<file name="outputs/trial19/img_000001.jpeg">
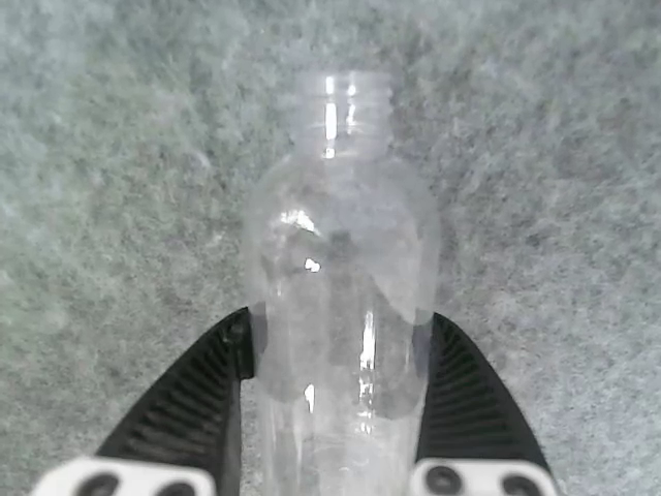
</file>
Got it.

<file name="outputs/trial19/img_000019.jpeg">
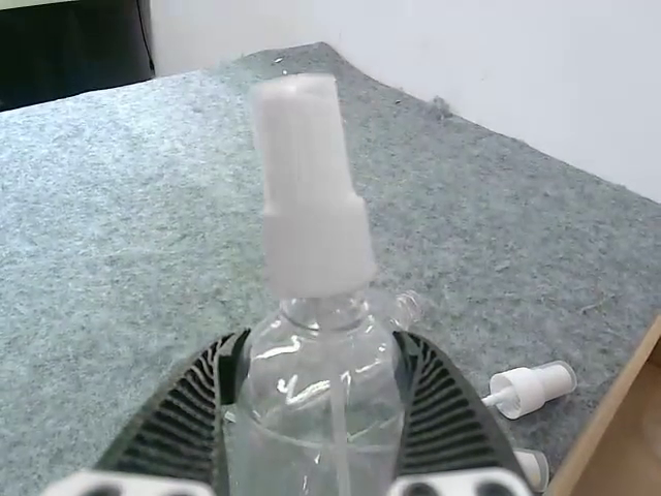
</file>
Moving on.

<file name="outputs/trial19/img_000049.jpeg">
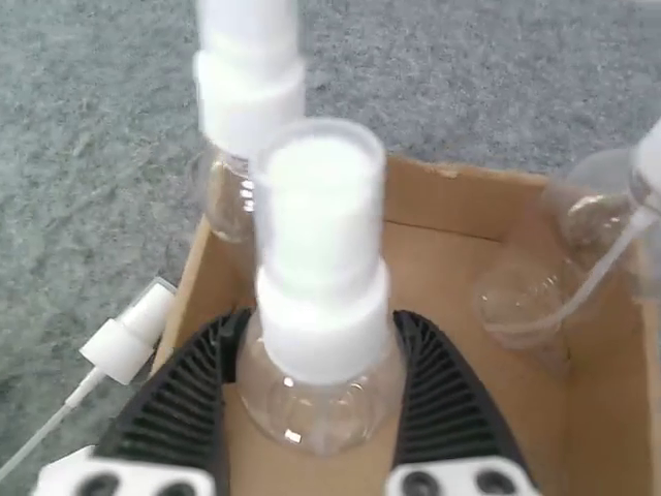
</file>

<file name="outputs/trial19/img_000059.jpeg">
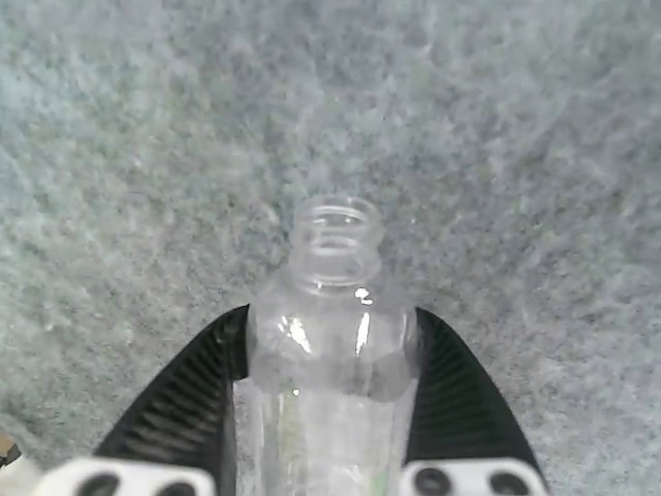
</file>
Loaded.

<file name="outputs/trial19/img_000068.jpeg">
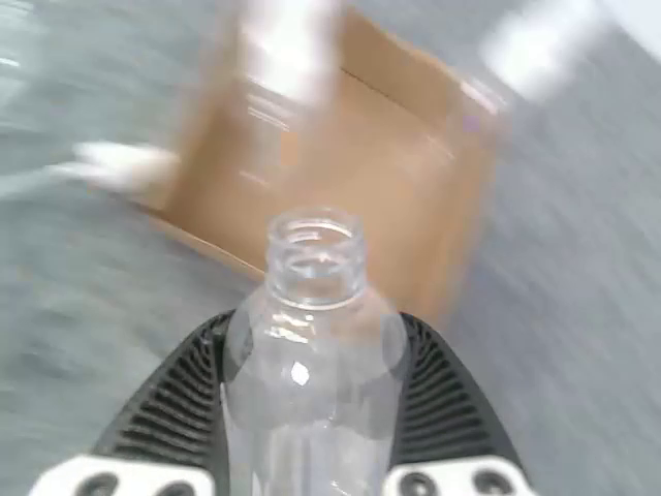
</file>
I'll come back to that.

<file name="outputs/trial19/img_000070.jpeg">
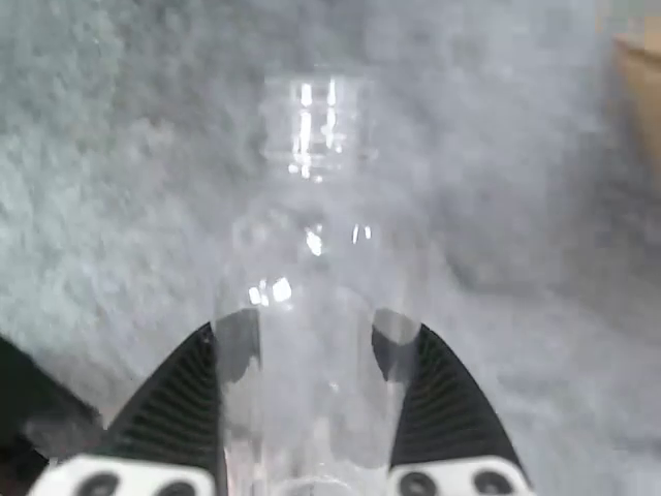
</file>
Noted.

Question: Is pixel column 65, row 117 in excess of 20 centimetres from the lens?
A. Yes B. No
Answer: B.

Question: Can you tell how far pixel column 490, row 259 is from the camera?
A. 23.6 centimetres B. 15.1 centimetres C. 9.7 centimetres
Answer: B.

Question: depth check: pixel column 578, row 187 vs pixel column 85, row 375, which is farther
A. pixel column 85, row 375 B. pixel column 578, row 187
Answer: A.

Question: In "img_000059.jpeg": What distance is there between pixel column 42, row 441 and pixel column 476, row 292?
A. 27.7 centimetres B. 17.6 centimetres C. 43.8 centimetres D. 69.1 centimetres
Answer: B.

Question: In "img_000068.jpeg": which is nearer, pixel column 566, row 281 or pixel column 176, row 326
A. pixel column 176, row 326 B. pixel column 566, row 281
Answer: A.

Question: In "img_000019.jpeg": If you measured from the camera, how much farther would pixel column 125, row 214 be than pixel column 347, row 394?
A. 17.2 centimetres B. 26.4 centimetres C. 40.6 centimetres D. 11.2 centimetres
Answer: B.

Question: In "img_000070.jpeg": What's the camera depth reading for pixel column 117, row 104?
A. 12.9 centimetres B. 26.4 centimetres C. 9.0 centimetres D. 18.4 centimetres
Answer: A.

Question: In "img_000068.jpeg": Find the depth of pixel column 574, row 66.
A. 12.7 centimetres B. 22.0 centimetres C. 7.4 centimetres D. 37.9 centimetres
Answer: D.

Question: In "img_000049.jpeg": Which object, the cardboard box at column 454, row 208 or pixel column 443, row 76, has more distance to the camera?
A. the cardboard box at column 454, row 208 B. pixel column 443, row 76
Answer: B.

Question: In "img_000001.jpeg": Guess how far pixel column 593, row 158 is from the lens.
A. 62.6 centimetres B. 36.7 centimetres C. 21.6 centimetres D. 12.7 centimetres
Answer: D.

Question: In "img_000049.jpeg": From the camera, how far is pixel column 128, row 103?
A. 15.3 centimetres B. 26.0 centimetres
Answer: B.

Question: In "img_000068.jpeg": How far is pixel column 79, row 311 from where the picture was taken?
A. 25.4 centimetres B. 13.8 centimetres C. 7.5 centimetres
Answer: A.

